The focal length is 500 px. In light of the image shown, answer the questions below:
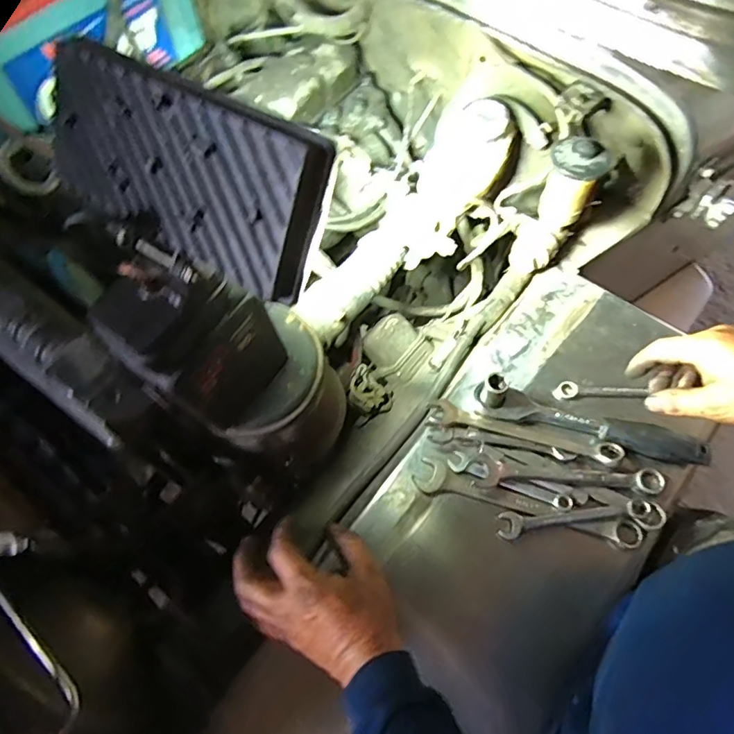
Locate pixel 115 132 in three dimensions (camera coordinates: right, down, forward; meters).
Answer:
(-0.162, -0.151, 0.325)

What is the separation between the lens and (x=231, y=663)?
49.1 centimetres

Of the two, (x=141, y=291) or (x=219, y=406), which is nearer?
(x=141, y=291)

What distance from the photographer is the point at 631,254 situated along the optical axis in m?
1.137

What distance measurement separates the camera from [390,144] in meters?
0.866

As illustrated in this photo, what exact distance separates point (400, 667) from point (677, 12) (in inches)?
25.35

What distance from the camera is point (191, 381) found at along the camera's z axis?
40.5 cm

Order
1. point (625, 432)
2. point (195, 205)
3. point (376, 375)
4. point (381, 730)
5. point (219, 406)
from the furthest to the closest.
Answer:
point (376, 375) → point (625, 432) → point (219, 406) → point (381, 730) → point (195, 205)

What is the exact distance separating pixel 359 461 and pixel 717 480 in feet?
3.641

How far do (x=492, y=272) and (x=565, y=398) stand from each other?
18.19 inches

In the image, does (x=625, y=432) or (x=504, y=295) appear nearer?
(x=625, y=432)

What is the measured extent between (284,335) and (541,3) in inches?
18.43

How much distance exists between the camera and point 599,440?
0.541 m

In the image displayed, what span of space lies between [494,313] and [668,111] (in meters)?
0.286

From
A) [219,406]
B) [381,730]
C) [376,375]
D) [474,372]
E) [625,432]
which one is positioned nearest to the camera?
[381,730]

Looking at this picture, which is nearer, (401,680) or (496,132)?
(401,680)

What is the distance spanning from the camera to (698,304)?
1.146 meters

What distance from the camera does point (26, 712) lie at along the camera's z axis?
1.166 ft

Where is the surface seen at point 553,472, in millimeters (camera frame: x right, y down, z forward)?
(195, 110, 527)

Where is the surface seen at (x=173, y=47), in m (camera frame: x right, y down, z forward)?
(-0.338, -0.556, 0.877)

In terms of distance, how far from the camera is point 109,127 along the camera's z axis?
325 millimetres

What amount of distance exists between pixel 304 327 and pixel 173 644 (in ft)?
1.118

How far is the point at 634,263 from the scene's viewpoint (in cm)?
114.7
